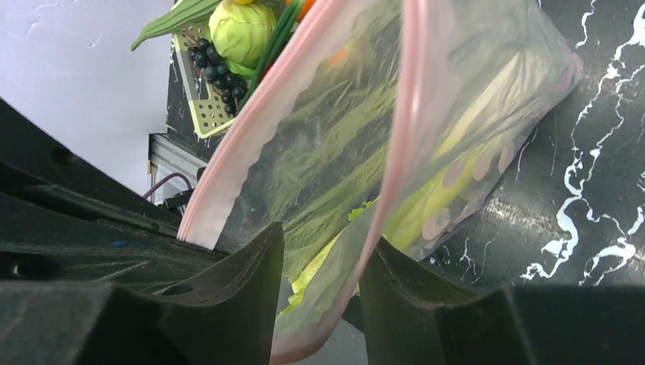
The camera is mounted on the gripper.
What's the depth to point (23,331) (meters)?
0.031 meters
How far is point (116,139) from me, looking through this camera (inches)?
27.4 inches
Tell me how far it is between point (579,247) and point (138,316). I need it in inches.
15.2 inches
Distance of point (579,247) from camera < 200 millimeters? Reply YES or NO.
NO
